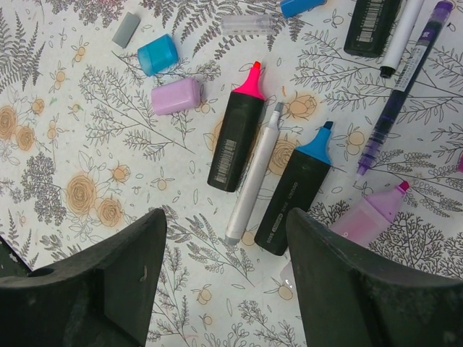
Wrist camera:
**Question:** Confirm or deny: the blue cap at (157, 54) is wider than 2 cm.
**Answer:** yes

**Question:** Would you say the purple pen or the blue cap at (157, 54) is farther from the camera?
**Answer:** blue cap

